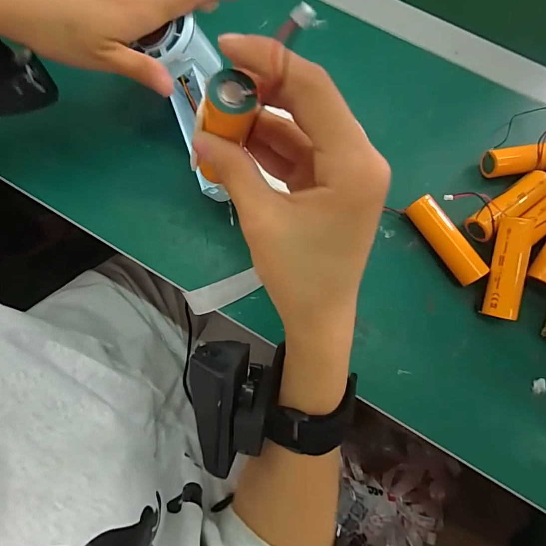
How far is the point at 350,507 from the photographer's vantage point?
0.748m

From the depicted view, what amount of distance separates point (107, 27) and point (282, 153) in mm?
149

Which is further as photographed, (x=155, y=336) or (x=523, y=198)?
(x=155, y=336)

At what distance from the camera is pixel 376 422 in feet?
2.436

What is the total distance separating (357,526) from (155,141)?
2.522 ft

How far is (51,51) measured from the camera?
8.65 inches

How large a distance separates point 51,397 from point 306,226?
18.5cm

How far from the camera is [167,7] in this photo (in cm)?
23.1

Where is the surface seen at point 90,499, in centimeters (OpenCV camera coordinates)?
(-9.2, 11.3, 19.2)

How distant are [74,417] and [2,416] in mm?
36

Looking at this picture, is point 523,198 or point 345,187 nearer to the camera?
point 345,187

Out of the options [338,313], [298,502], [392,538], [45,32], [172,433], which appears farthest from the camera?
[392,538]

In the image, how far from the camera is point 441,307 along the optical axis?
0.280 meters

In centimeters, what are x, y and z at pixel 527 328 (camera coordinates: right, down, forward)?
(18.9, 4.0, 27.7)

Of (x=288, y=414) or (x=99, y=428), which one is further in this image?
(x=99, y=428)

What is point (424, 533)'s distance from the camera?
2.439 feet

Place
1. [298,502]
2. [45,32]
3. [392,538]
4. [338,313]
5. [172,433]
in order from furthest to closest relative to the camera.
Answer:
[392,538] → [172,433] → [298,502] → [45,32] → [338,313]

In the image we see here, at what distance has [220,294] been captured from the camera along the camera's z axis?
27.3 centimetres

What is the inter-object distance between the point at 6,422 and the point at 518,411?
323 mm

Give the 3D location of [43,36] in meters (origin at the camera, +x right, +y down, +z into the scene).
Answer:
(-0.137, -0.142, 0.209)

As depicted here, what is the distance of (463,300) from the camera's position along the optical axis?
0.918ft

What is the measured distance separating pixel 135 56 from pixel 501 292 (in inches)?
11.70

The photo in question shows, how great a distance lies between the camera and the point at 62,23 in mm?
207
